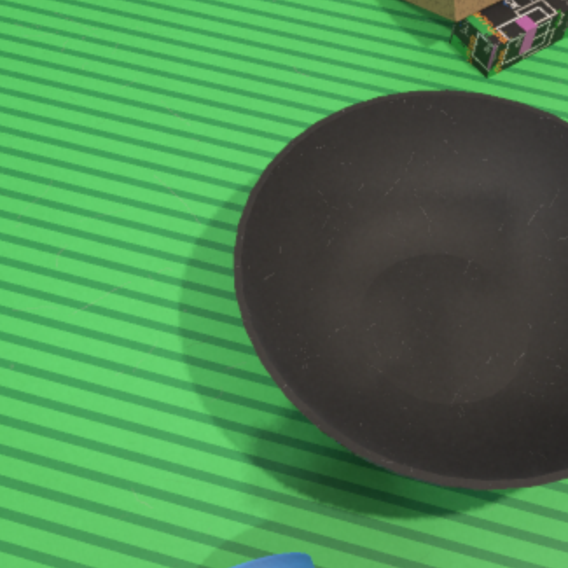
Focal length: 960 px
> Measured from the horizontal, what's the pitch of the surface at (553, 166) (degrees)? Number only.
62
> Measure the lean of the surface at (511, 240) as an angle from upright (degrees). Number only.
56
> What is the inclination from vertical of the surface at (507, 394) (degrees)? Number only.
82
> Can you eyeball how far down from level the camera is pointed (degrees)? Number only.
59
